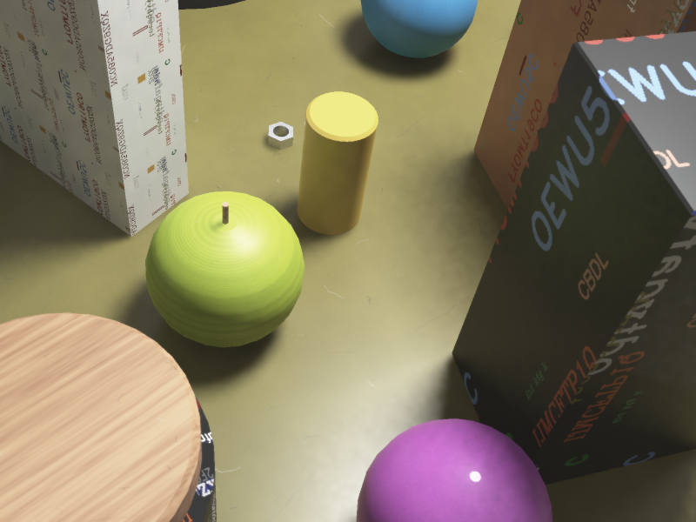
For the cylinder at pixel (336,162) versus the spot at pixel (35,2), the deeper object is the cylinder at pixel (336,162).
From the look of it, the spot at pixel (522,141) is 40.0 centimeters from the camera.
The range from the camera to the nut at pixel (282,131) is 44.2 centimeters.
The distance between the lens and the spot at pixel (39,207) is 39.5 centimeters.
When the spot at pixel (169,285) and the spot at pixel (123,494) are compared by camera distance, the farther is the spot at pixel (169,285).
The range from the camera to the spot at pixel (5,420) is 21.0 centimeters.
Along the camera's viewing axis, the spot at pixel (108,427) is 21.2 centimeters out.
